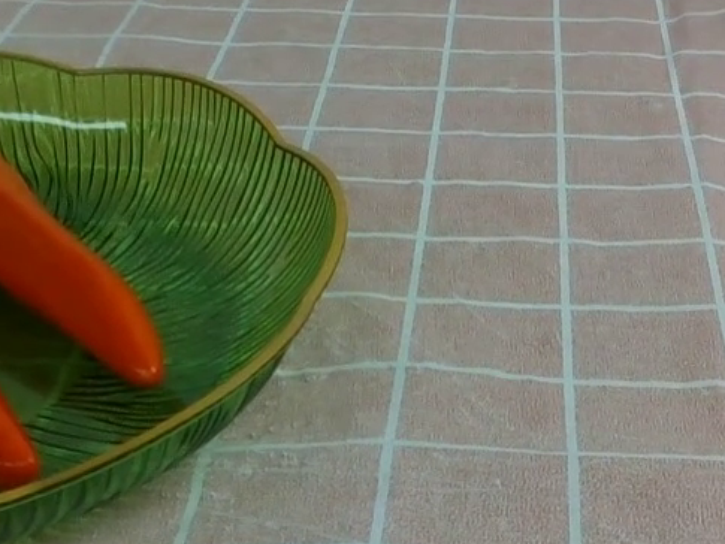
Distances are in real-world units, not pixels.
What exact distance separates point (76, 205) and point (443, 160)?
5.31 inches

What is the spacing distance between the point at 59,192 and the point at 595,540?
0.24m

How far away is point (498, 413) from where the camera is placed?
371 millimetres

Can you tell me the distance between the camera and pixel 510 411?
37.2cm

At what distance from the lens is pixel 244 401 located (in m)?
0.33

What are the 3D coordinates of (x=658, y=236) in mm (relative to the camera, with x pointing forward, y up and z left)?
(460, 12, -101)

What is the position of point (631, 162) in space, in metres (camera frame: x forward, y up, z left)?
(0.508, 0.042, -0.102)

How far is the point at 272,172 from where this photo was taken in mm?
441

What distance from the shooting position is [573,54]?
596mm

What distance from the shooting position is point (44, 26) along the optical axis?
63.1cm

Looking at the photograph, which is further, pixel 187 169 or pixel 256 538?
pixel 187 169

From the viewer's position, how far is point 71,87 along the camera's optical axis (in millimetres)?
491

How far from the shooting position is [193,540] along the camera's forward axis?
1.084 feet

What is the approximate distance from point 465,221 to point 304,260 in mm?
90

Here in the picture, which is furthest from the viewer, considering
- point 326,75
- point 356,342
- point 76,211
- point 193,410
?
point 326,75

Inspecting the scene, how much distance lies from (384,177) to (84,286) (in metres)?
0.15

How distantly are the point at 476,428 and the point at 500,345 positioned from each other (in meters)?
0.04

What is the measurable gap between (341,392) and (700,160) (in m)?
0.20

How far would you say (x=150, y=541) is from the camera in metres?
0.33

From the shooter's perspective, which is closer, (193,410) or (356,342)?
(193,410)

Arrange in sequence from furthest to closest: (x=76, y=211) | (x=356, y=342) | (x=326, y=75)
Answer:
1. (x=326, y=75)
2. (x=76, y=211)
3. (x=356, y=342)

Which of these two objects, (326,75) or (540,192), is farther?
(326,75)

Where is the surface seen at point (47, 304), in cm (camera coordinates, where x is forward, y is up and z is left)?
(38.6, -0.9, 8.8)
